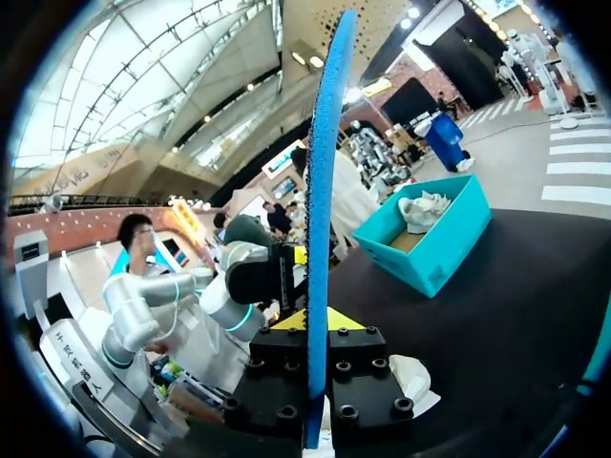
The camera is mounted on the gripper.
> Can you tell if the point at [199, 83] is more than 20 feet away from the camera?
No
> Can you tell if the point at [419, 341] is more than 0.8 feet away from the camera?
Yes
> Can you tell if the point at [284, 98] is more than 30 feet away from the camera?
No
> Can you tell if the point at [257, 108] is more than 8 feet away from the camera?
Yes
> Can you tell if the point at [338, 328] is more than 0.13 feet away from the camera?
Yes
